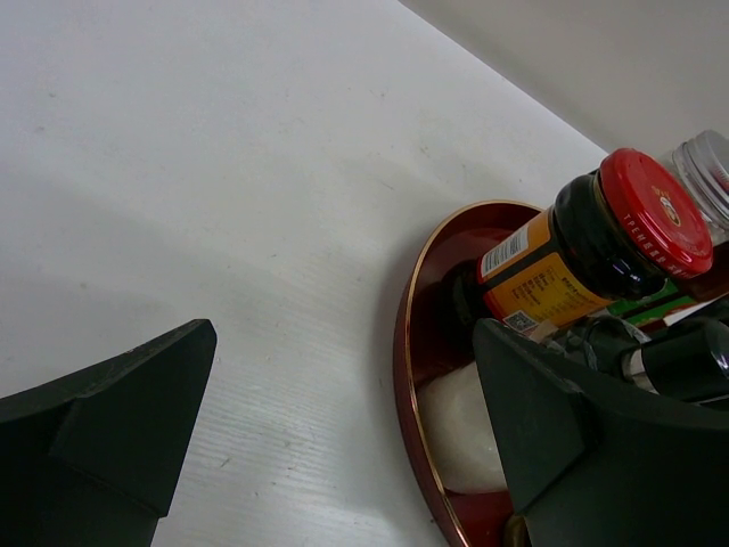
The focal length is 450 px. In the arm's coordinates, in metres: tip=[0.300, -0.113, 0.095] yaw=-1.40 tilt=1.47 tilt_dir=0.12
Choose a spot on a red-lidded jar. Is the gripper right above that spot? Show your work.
Red-lidded jar: at (621, 228)
Where the gripper would land: (257, 397)
Error right in the picture ~ 0.104 m
Error up in the picture ~ 0.051 m
Picture right, in the arm's axes = (cos(yaw), sin(yaw)) = (cos(-1.40), sin(-1.40)) = (0.170, -0.985)
Picture up, in the arm's axes = (-sin(yaw), cos(yaw)) = (0.985, 0.170)
Move = error right * picture right + error up * picture up = 0.104 * (0.170, -0.985) + 0.051 * (0.985, 0.170) = (0.068, -0.094) m
Goal = tip + move = (0.300, -0.113) + (0.068, -0.094) = (0.368, -0.207) m
Distance to move = sqrt(0.068**2 + (-0.094)**2) = 0.116 m
Lined up (within 0.02 m)? 0.116 >= 0.02, so no
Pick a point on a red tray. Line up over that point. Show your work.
Red tray: at (472, 521)
Where the gripper would land: (257, 397)
Error right in the picture ~ 0.123 m
Error up in the picture ~ -0.048 m
Picture right, in the arm's axes = (cos(yaw), sin(yaw)) = (cos(-1.40), sin(-1.40)) = (0.170, -0.985)
Picture up, in the arm's axes = (-sin(yaw), cos(yaw)) = (0.985, 0.170)
Move = error right * picture right + error up * picture up = 0.123 * (0.170, -0.985) + (-0.048) * (0.985, 0.170) = (-0.026, -0.129) m
Goal = tip + move = (0.300, -0.113) + (-0.026, -0.129) = (0.274, -0.242) m
Distance to move = sqrt((-0.026)**2 + (-0.129)**2) = 0.132 m
Lined up before the move (within 0.02 m)? 0.132 >= 0.02, so no
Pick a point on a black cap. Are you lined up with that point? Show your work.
Black cap: at (687, 361)
Where the gripper would land: (257, 397)
Error right in the picture ~ 0.094 m
Error up in the picture ~ -0.013 m, after correcting for the viewing angle (in raw pixels, the point is above the landing spot)
Picture right, in the arm's axes = (cos(yaw), sin(yaw)) = (cos(-1.40), sin(-1.40)) = (0.170, -0.985)
Picture up, in the arm's axes = (-sin(yaw), cos(yaw)) = (0.985, 0.170)
Move = error right * picture right + error up * picture up = 0.094 * (0.170, -0.985) + (-0.013) * (0.985, 0.170) = (0.003, -0.095) m
Goal = tip + move = (0.300, -0.113) + (0.003, -0.095) = (0.303, -0.208) m
Distance to move = sqrt(0.003**2 + (-0.095)**2) = 0.095 m
Lined up (within 0.02 m)? 0.095 >= 0.02, so no
